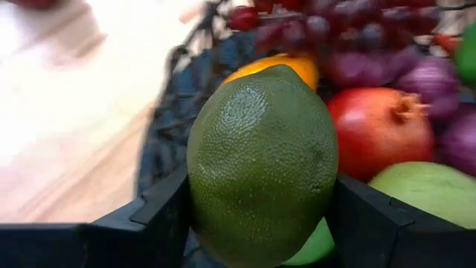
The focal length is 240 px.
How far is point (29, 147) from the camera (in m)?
0.227
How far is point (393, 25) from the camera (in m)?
0.179
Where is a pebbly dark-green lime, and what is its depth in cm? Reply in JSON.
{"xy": [262, 167], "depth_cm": 7.8}
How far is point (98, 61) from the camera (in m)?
0.260
